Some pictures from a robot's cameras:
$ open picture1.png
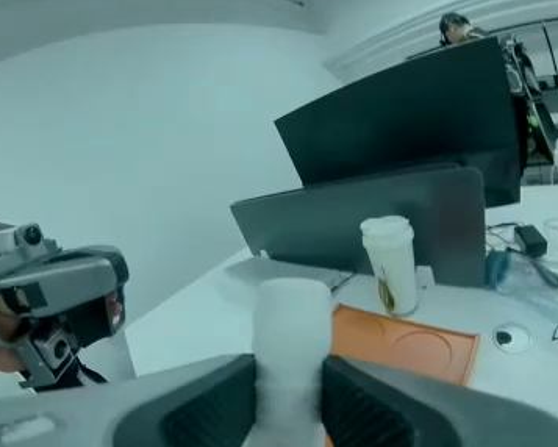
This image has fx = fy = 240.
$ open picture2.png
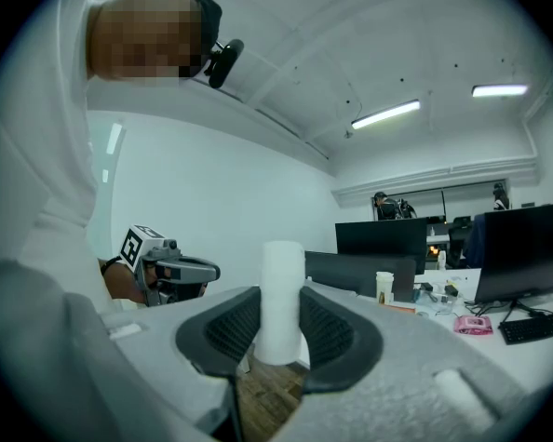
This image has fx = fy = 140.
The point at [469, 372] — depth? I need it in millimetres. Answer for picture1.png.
200
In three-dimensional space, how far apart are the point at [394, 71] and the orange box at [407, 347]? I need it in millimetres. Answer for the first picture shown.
552
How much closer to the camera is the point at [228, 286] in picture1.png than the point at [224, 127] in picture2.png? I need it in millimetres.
982
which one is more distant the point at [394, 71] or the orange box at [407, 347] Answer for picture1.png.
point at [394, 71]
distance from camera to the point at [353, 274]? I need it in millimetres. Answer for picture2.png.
810
